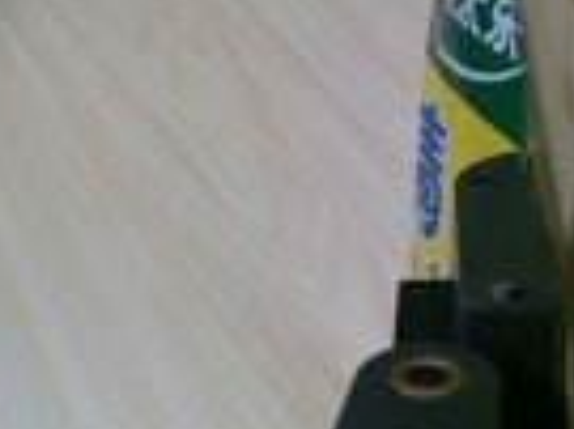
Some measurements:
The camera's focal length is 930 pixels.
point [189, 108] z distance from camera:
42.8 centimetres
point [261, 6] z distance from camera:
45.2 centimetres
point [308, 414] z distance from camera:
32.6 centimetres
